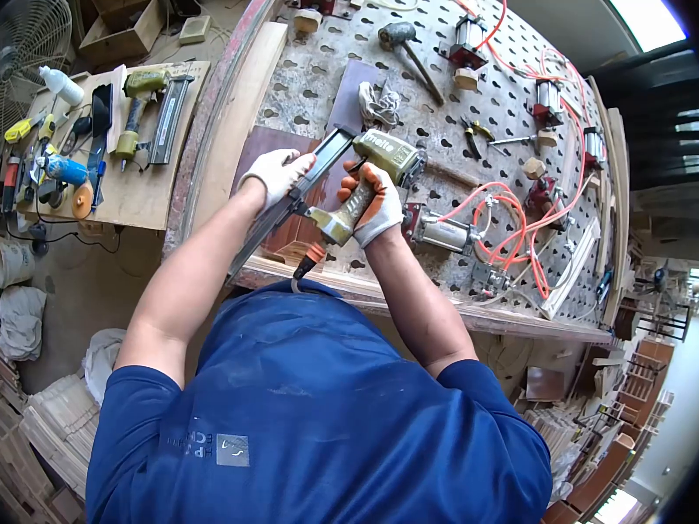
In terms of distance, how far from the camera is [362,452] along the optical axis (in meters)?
0.161

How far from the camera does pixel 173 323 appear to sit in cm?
26.0

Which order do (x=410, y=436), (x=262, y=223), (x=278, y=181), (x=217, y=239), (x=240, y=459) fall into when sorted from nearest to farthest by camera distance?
(x=240, y=459), (x=410, y=436), (x=217, y=239), (x=278, y=181), (x=262, y=223)

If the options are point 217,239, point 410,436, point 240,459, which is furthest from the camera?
point 217,239

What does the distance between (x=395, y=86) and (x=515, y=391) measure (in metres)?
2.331

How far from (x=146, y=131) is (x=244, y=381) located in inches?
27.33

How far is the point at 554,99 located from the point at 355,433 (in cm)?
129.7

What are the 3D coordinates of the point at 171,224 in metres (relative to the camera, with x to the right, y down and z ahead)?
(-0.433, -0.090, 0.552)

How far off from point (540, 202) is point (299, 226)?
86.8cm

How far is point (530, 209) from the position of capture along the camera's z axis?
2.862 feet

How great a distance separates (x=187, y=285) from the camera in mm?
275

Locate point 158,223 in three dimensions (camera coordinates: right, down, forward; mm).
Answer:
(-465, -92, 534)

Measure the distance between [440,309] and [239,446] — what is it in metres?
0.324

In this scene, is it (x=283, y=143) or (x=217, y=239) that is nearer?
(x=217, y=239)

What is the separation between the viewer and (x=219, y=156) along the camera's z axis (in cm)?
58.1

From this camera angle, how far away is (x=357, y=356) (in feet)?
0.917

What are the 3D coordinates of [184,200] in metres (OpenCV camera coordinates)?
(-0.393, -0.147, 0.546)

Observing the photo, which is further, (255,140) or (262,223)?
(255,140)

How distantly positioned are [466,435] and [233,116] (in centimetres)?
75.2

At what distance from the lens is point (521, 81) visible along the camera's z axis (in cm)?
76.1

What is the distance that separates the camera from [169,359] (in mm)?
230

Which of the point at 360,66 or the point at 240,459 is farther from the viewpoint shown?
the point at 360,66

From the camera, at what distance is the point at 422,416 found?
0.190m
